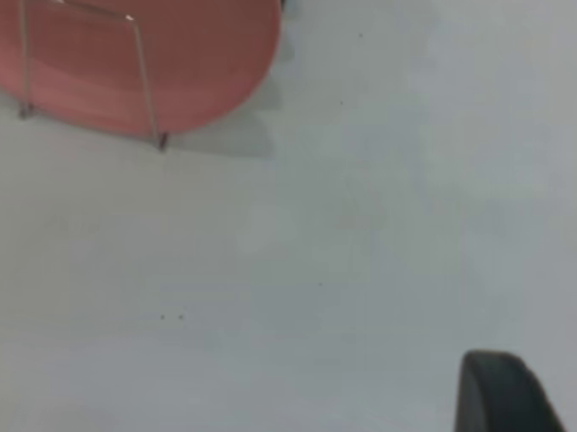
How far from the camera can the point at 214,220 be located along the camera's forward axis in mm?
489

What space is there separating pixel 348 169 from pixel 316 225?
45 mm

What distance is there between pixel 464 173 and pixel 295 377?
170 millimetres

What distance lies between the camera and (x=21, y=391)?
1.394 ft

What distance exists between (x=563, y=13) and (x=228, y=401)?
0.364m

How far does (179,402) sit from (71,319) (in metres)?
0.072

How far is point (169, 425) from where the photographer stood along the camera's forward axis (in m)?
0.427

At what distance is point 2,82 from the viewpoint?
0.490m

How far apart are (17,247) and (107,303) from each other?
2.34 inches

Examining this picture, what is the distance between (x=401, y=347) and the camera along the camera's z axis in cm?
46.6

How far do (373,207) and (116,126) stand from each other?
0.158 m

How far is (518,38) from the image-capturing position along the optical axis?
0.591m

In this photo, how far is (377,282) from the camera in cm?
48.4

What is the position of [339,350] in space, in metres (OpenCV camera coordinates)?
(0.027, 0.071, 0.460)

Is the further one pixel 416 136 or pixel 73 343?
pixel 416 136

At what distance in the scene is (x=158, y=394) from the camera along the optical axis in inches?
17.09

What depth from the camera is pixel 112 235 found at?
0.475 m

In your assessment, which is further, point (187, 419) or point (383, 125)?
point (383, 125)

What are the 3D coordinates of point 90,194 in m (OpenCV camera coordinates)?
(-0.113, -0.012, 0.486)

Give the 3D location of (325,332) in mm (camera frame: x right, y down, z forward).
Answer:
(20, 62, 464)
